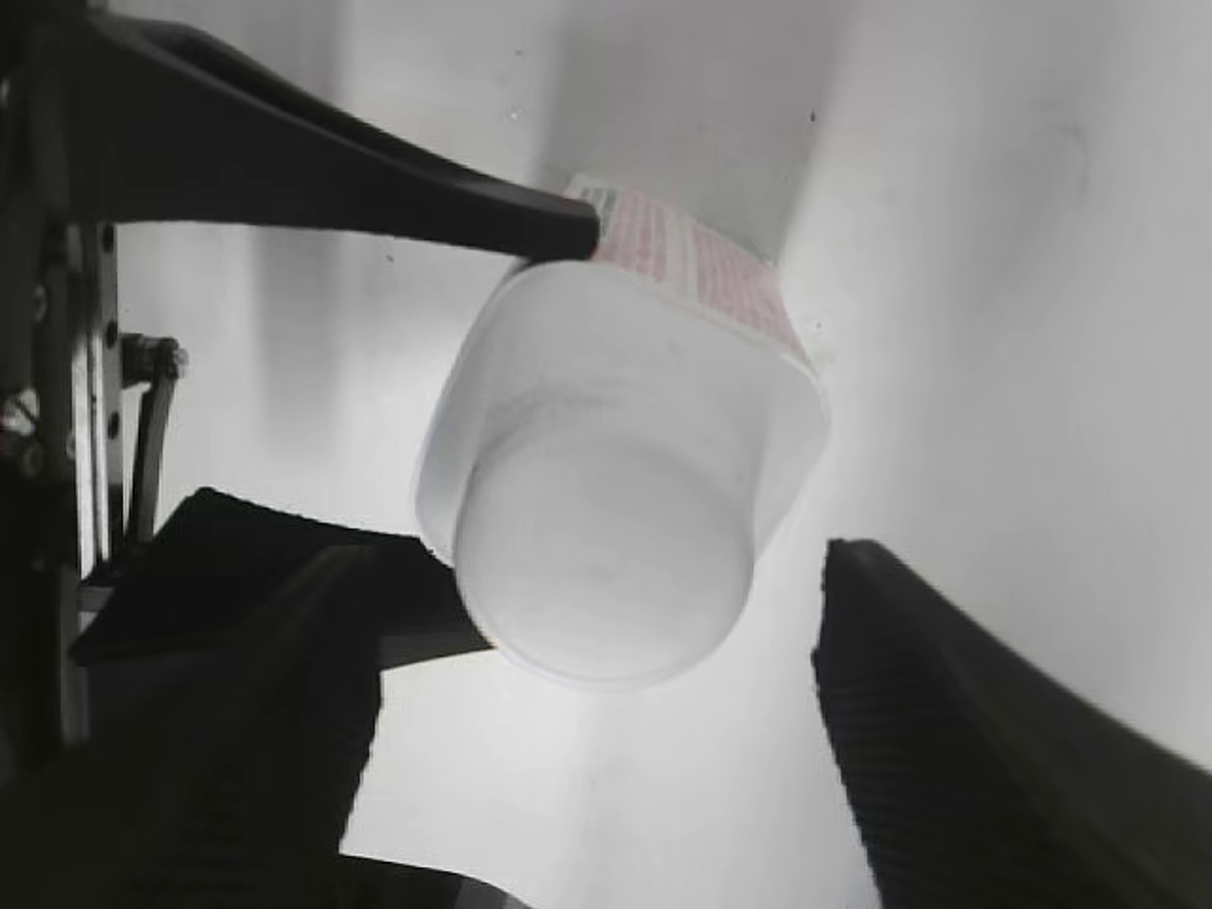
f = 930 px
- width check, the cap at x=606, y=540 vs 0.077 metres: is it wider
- no
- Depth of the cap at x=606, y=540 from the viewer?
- Roughly 116 millimetres.
